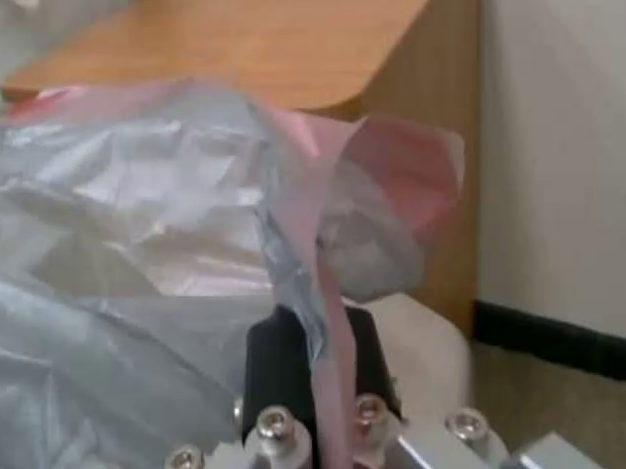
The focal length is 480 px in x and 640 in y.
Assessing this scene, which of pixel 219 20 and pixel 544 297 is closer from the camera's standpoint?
pixel 219 20

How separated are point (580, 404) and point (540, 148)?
264 millimetres

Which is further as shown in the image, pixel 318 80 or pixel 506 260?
pixel 506 260

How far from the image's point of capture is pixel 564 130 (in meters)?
0.565

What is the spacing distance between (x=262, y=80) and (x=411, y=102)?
0.120 metres

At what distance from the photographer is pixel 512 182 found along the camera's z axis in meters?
0.623

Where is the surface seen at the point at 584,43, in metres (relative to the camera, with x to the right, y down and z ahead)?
(0.283, -0.151, 0.519)

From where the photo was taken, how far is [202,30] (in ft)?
1.474

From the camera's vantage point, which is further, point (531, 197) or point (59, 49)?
point (531, 197)

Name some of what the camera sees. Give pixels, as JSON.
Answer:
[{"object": "garbage bag", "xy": [327, 334]}]

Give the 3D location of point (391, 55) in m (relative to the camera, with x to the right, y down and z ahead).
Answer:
(0.053, -0.092, 0.331)

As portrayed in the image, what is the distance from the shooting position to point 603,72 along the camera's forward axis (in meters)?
0.522

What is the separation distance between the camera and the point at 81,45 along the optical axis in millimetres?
504

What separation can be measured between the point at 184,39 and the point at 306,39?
0.441 feet

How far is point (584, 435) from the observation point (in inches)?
24.60

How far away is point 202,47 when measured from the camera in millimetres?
412

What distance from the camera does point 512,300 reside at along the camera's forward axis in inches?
27.55

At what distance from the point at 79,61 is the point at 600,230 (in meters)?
0.607
